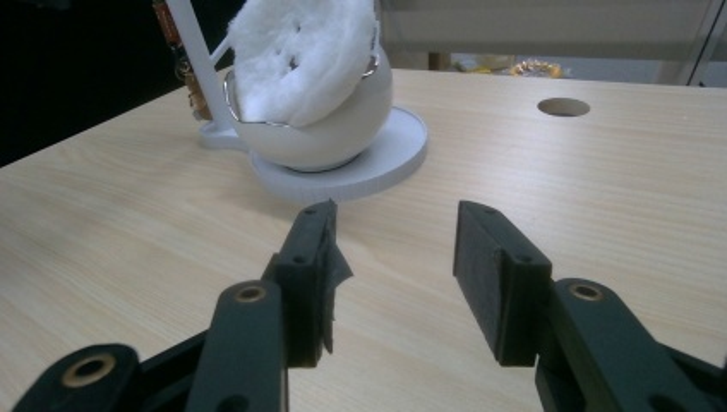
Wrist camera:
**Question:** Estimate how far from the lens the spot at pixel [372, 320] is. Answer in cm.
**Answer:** 20.6 centimetres

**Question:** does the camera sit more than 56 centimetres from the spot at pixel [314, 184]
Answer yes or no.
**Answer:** no

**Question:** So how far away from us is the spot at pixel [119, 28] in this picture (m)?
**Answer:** 0.627 metres

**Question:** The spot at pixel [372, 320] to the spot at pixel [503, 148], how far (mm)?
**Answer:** 208 millimetres

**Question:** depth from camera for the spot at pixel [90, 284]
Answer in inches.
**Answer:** 10.1 inches

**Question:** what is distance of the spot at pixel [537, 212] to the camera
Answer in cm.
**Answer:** 26.1 centimetres

